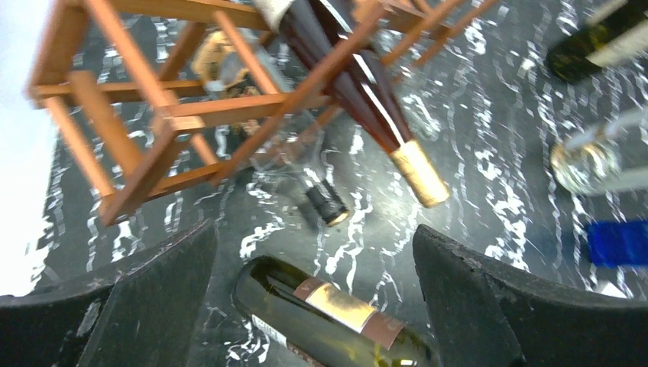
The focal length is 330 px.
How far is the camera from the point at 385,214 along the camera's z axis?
435 mm

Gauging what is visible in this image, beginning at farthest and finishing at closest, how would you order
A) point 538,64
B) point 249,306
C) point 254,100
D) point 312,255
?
point 538,64
point 312,255
point 249,306
point 254,100

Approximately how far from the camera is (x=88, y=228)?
15.61 inches

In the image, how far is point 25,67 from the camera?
409 mm

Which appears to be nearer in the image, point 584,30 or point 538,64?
point 584,30

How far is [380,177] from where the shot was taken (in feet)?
1.453

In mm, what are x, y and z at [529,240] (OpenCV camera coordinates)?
(289, 73, 448)

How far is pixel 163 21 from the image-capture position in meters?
0.449

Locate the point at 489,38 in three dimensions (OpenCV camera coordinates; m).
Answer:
(0.260, -0.225, 0.497)

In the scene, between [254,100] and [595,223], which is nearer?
[254,100]

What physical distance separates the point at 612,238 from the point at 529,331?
1.636ft

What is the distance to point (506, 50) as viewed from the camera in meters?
0.496

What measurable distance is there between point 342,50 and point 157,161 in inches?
5.85

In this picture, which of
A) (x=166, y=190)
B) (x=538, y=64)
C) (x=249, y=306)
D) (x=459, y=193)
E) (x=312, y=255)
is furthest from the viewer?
(x=538, y=64)

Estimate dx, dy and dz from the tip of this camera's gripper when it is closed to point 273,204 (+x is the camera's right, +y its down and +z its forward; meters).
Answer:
(-0.055, 0.005, 0.274)

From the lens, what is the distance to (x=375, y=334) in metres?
0.275

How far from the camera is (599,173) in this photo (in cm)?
42.1

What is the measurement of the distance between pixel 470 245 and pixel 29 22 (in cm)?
63.5

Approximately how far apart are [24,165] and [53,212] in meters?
0.070

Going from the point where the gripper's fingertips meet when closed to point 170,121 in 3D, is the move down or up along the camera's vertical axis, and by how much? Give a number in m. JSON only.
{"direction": "up", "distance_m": 0.055}

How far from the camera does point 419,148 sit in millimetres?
304

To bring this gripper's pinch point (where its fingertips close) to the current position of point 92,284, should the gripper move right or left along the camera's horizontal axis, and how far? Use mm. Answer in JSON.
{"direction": "left", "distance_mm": 50}

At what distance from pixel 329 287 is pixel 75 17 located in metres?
0.295

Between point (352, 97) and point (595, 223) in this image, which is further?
point (595, 223)

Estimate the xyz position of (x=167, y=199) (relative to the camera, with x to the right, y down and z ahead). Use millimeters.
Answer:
(-188, 16, 411)

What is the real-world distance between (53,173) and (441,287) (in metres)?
0.472

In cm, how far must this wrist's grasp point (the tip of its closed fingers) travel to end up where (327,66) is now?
14.6
